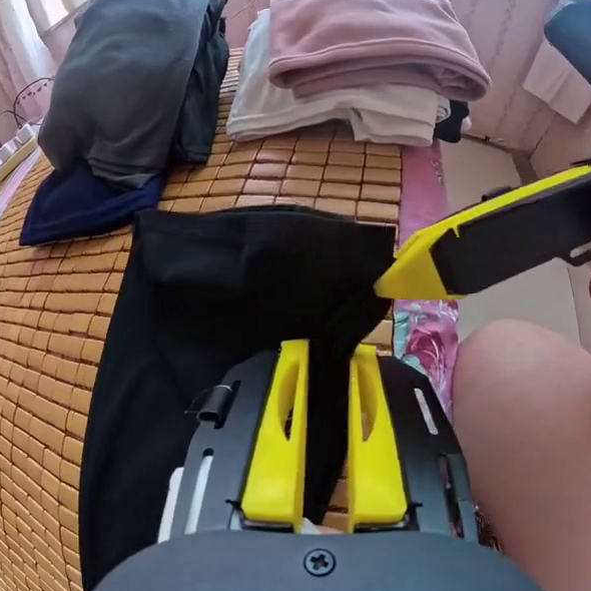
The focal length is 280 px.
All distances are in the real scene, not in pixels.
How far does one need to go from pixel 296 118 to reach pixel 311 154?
0.154 feet

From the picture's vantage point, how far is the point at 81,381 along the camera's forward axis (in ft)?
0.733

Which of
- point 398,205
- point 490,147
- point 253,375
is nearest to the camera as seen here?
point 253,375

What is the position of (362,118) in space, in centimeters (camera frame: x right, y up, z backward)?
(6.8, 20.0, -28.1)

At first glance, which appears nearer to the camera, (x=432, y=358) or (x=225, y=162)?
(x=432, y=358)

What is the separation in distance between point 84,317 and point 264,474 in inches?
11.36

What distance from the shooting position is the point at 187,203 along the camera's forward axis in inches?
11.64

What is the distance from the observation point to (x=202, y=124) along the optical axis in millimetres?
323

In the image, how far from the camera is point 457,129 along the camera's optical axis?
30.5 cm

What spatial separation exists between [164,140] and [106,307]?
19.7 cm

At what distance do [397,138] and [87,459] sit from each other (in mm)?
422

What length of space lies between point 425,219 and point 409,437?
0.233 metres

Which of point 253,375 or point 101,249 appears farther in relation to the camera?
point 101,249

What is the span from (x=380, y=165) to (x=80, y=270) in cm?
35.6

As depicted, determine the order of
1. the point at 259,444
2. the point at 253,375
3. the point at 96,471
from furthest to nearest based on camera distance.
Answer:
the point at 96,471
the point at 253,375
the point at 259,444

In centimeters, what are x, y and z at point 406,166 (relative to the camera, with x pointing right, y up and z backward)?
(11.7, 14.6, -28.3)

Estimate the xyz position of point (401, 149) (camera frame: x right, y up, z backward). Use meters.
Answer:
(0.117, 0.174, -0.295)

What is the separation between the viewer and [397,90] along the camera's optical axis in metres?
0.257

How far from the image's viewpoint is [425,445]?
67 mm

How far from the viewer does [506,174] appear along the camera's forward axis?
3.325ft

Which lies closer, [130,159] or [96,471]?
[96,471]

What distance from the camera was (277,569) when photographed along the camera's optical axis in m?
0.037

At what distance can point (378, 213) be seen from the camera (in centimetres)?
25.7
